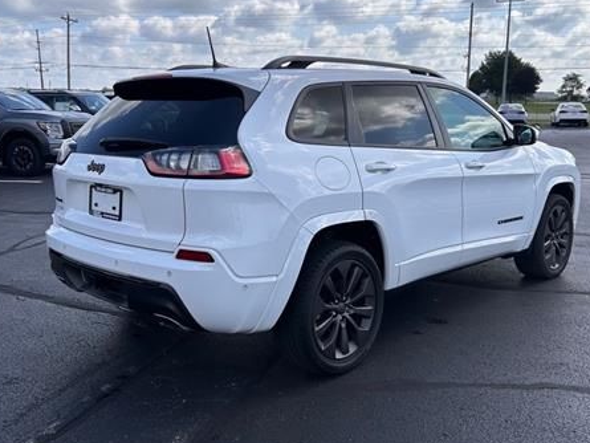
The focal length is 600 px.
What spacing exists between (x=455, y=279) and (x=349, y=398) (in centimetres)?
258

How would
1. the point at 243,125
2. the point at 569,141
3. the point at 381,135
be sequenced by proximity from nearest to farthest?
1. the point at 243,125
2. the point at 381,135
3. the point at 569,141

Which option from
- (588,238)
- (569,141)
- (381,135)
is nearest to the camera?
(381,135)

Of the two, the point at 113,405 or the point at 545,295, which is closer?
the point at 113,405

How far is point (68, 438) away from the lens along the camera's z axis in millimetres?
3001

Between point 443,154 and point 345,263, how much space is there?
3.98 ft

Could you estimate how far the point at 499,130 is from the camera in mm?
4910

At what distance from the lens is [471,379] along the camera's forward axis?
11.9 ft

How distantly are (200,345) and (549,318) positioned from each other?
8.54 ft

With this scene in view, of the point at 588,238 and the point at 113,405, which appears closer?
the point at 113,405

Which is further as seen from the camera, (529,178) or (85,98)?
(85,98)

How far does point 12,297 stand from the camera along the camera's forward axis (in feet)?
16.6

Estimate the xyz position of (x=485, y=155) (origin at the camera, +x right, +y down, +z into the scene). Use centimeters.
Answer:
(145, -50, 462)

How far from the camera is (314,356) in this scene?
3.46 meters

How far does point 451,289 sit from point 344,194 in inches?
90.9

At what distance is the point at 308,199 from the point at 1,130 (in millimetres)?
11580

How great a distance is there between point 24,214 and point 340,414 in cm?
709

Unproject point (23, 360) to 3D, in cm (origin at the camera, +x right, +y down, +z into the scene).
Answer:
(-176, 90, 388)

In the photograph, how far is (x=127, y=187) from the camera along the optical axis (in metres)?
3.24

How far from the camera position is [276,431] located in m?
3.07

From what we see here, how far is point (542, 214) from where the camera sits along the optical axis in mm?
5315

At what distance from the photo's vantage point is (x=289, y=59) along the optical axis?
3686 mm

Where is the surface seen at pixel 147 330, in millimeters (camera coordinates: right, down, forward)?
(-1068, 792, 4376)
